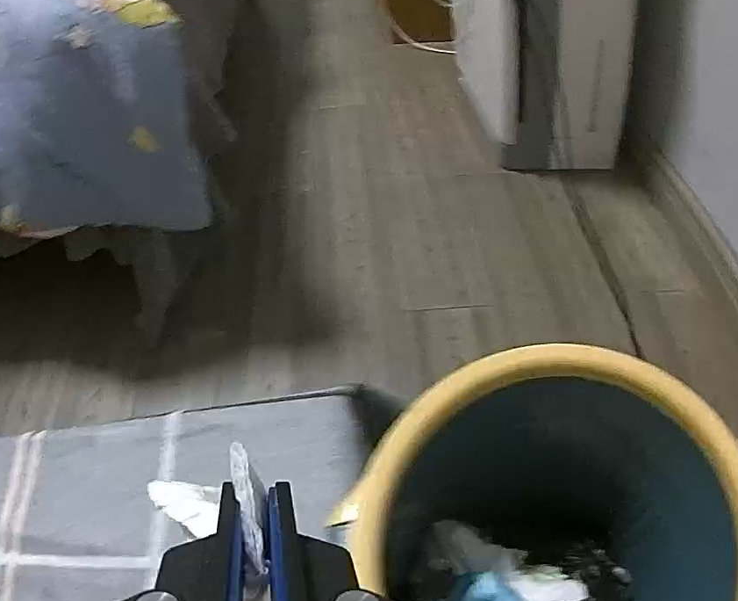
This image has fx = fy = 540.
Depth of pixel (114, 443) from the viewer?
13.6 inches
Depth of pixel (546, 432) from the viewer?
14.3 inches
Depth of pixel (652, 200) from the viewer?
34.0 inches
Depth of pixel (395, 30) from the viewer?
53.2 inches
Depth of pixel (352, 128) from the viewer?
41.9 inches
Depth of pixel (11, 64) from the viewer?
18.3 inches
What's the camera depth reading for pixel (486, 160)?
37.6 inches
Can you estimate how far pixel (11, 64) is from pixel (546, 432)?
25.0 inches
